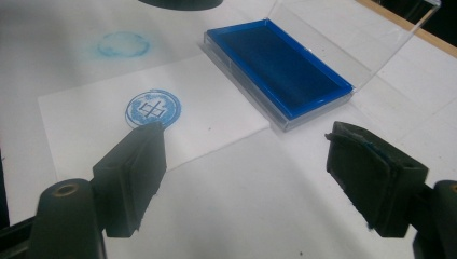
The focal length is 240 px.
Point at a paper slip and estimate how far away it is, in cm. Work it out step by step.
Location: (108, 126)
Opposite edges: (51, 148), (240, 94)
Apparent size = √((240 − 51)² + (148 − 94)²) = 197 px
Real size ≈ 14.7 cm
Distance from the camera = focal length × real size ÷ apparent size = 240 × 14.7 ÷ 197 = 17.9 cm
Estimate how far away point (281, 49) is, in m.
0.242
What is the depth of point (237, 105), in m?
0.203
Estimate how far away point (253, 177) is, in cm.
16.2
